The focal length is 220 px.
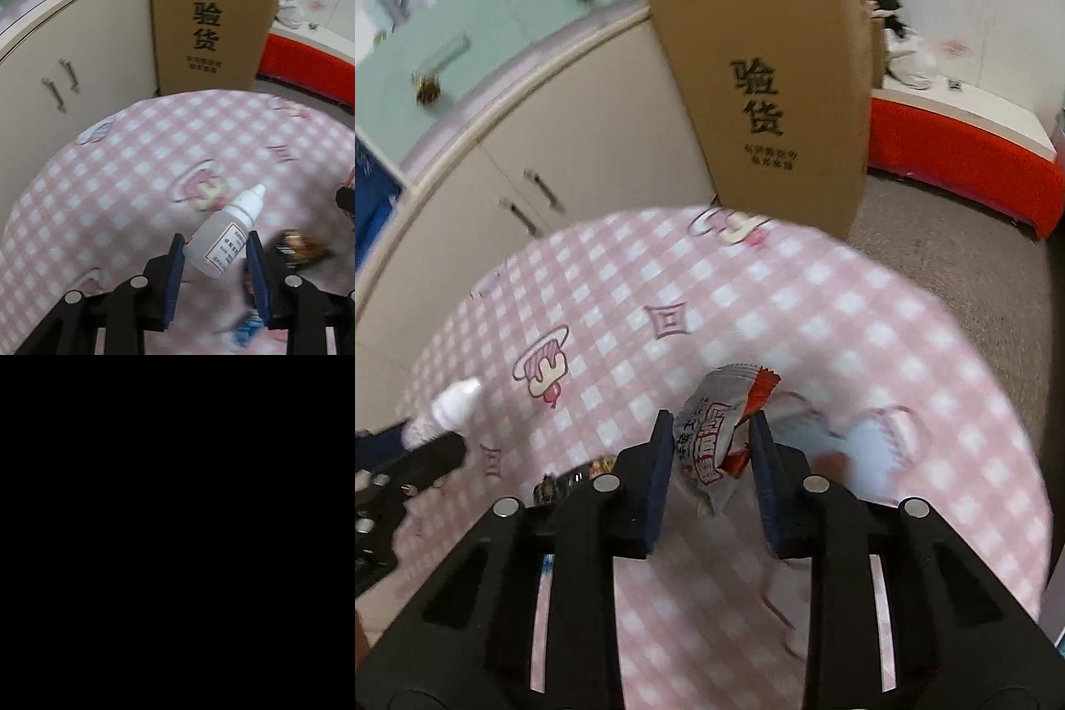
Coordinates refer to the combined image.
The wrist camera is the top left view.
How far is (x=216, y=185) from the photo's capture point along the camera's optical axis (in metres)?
0.20

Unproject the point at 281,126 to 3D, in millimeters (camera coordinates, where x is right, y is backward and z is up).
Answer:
(115, -227, 58)

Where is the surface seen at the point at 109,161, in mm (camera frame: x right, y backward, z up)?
(-70, -219, 16)

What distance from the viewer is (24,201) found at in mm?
208

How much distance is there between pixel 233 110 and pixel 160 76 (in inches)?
35.07

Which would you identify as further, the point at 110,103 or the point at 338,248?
the point at 110,103

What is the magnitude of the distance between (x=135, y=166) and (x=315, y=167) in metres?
0.19

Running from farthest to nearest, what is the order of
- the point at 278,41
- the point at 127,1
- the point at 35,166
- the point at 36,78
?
the point at 278,41 → the point at 127,1 → the point at 35,166 → the point at 36,78

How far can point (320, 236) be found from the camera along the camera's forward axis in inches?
6.82

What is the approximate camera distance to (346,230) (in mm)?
172

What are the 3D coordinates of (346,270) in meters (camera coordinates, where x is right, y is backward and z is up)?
(0.159, -0.155, -0.092)

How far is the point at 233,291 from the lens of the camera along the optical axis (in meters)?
0.16

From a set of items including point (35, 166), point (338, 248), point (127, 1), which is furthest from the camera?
point (127, 1)

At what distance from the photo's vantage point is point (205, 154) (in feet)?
0.71

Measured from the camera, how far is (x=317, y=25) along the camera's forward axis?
921 mm

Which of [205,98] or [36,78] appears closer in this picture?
[205,98]

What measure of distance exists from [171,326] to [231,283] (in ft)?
0.20

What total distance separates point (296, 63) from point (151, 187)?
1210mm

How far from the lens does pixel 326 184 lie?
0.20 meters

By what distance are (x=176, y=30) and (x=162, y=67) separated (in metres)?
0.22

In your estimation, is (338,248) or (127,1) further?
(127,1)

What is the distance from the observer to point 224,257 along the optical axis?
102 millimetres

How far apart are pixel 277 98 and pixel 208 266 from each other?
9.04 inches
